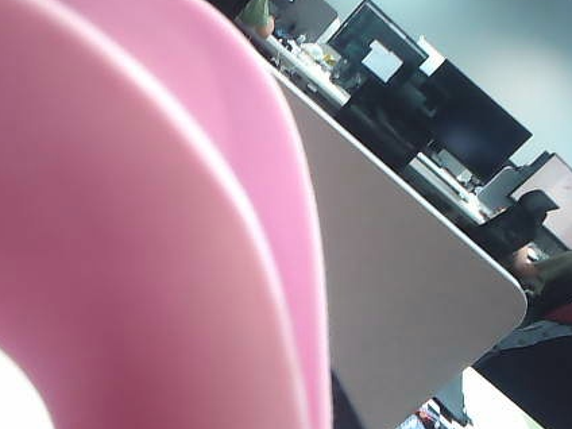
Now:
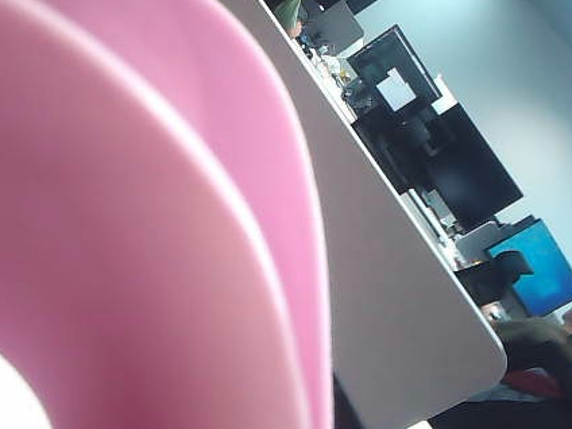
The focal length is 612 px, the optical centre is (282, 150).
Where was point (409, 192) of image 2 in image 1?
[418, 156]
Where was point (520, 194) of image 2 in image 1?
[528, 134]
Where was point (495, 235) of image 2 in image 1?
[515, 179]
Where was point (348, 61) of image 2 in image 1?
[329, 44]
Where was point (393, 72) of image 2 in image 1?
[375, 44]
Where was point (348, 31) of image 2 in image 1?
[322, 15]
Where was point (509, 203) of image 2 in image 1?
[519, 144]
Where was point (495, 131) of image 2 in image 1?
[491, 79]
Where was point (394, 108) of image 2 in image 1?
[384, 79]
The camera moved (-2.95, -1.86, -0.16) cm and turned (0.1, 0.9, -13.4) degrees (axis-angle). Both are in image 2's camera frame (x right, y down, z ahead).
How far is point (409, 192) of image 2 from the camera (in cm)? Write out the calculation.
Same point in image 1: (418, 156)
Lens distortion: small
Without the rotation = (418, 156) rotated by (-0.1, -0.9, 13.4) degrees = (403, 187)
Parallax in x = 403 - 409 = -6 px, too small to triangulate
Depth ≈ 321.0 cm
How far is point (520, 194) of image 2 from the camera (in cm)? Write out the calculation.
Same point in image 1: (528, 134)
Lens distortion: small
Without the rotation = (528, 134) rotated by (-0.1, -0.9, 13.4) degrees = (514, 191)
Parallax in x = 514 - 520 = -6 px, too small to triangulate
Depth ≈ 324.5 cm
